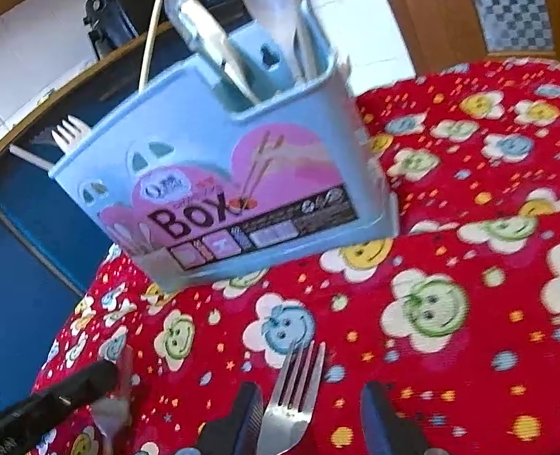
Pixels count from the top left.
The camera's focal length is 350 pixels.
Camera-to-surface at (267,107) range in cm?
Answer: 15.1
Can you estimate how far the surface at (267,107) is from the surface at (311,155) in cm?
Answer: 3.2
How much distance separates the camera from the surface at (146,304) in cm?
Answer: 27.3
